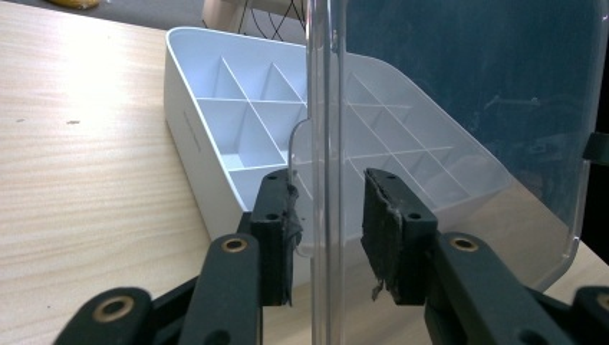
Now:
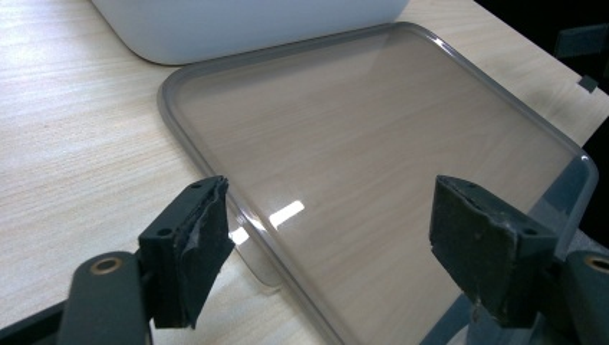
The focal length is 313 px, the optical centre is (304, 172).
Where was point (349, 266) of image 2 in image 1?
out of view
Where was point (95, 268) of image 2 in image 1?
on the gripper
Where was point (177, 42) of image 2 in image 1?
hidden
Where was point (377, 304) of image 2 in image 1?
out of view
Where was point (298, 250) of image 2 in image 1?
out of view
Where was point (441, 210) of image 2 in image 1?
on the gripper
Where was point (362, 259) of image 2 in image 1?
out of view
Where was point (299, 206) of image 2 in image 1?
out of view
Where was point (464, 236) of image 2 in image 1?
on the gripper
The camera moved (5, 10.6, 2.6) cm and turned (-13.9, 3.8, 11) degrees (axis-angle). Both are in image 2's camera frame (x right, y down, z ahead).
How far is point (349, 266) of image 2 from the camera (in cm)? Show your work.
Same point in image 1: out of view, so can't triangulate
Depth by eye ≈ 15.9 cm
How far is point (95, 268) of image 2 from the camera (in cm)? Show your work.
Same point in image 1: it moves with the camera, so can't triangulate
Depth by eye ≈ 6.3 cm
